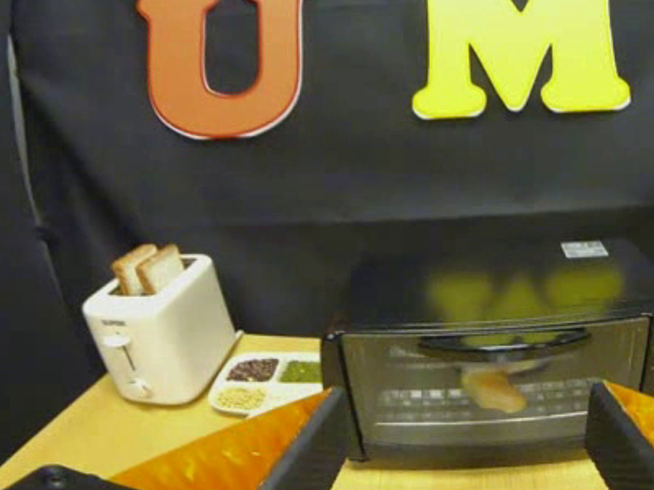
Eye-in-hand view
Taking depth into account, what's the distance between the spot at <390, 384> and the electric oven seen at <507, 349>, in inches? Number only.
Answer:
4.4
Could you estimate how far the electric oven seen at <507, 349> is from the camera, in inches? Number only.
Answer:
14.8
Is the separation between the spot at <71, 186> and the camera under 70 inches? (Y/N)
Answer:
Y
